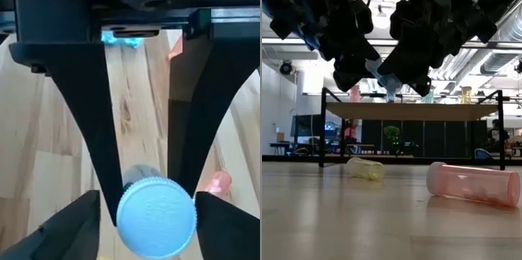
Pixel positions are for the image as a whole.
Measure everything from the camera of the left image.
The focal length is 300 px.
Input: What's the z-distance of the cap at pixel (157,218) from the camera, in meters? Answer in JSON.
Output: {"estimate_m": 0.097}
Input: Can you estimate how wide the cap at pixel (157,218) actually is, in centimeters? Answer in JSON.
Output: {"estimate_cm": 2.6}
